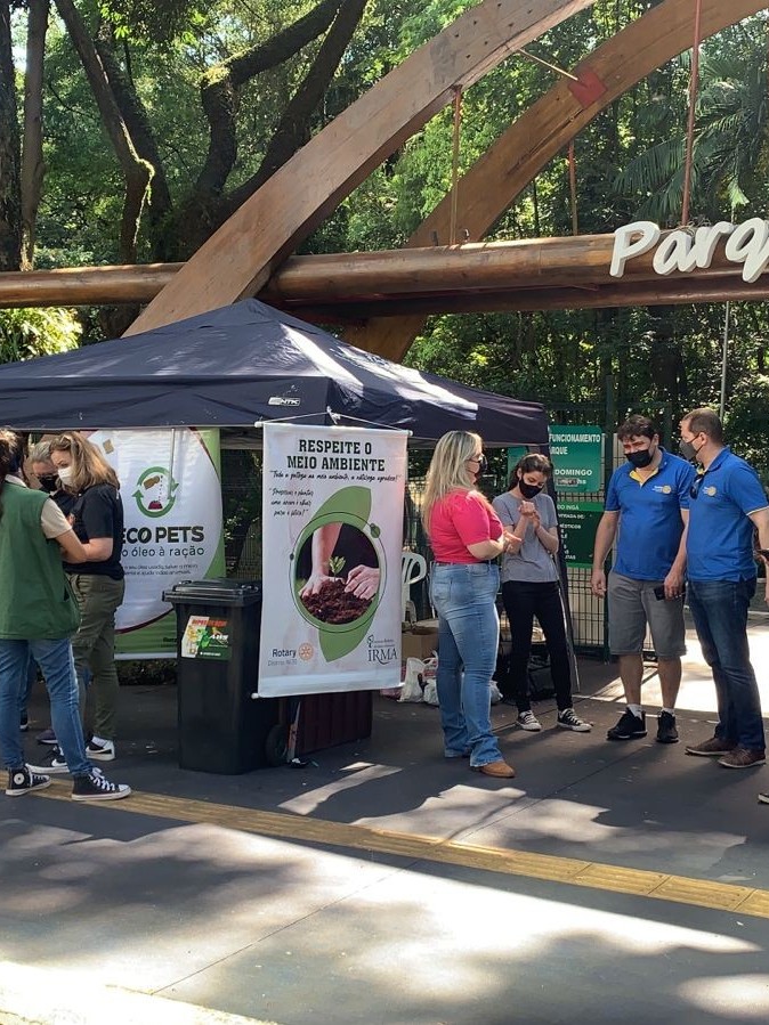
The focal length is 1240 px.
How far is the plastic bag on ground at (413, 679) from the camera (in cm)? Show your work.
Endpoints: (417, 657), (409, 703)
Actual size ≈ 32.3 cm
Apparent size = √((417 - 409)² + (703 - 657)²) = 47 px
Distance = focal length × actual size / apparent size = 1240 × 32.3 / 47 = 852.2 cm
